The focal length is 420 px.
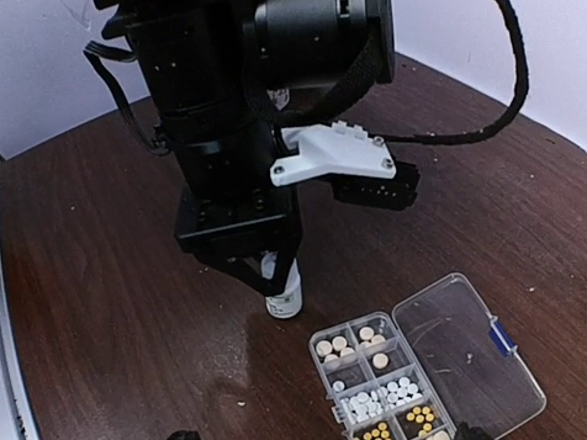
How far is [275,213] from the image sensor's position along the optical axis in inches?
8.50

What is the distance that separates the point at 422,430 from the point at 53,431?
0.275 m

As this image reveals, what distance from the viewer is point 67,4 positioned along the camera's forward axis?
0.519 metres

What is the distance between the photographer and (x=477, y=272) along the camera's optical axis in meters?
0.351

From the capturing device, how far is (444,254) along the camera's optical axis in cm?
36.9

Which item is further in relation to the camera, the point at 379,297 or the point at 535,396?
the point at 379,297

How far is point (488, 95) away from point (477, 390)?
0.493 m

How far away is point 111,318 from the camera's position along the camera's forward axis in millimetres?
334

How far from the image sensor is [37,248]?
40.0 cm

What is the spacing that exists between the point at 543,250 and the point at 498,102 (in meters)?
0.312

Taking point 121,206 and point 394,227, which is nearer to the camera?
point 394,227

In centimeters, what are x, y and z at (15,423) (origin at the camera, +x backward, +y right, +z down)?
(-25.9, -22.7, 16.0)

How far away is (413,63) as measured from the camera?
2.244ft

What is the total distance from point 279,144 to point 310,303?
5.87 inches

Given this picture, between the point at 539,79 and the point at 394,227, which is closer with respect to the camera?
the point at 394,227

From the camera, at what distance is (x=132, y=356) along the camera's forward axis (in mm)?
308

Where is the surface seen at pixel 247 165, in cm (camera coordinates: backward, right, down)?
(-22.1, -2.5, -2.9)

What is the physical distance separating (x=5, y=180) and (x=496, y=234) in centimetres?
62.7

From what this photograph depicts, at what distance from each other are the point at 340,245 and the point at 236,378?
15.6cm

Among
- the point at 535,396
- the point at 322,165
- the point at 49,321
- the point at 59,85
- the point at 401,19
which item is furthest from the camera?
the point at 401,19

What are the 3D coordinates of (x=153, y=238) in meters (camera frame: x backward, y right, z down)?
(-0.401, -0.139, 0.018)

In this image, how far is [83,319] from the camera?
334 millimetres

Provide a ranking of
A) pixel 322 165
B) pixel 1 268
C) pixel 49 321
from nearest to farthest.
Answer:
pixel 322 165 → pixel 49 321 → pixel 1 268
